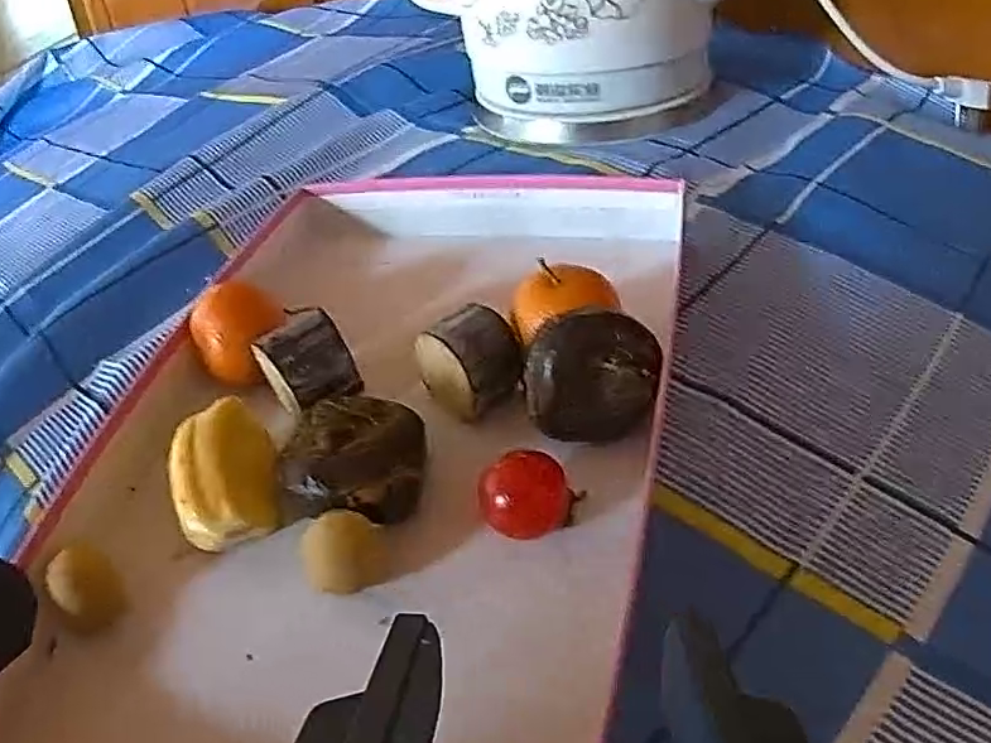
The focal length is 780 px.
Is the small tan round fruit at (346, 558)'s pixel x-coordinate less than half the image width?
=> yes
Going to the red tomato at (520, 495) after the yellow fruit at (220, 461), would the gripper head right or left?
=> right
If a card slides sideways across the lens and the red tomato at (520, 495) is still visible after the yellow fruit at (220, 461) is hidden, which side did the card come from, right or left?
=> left
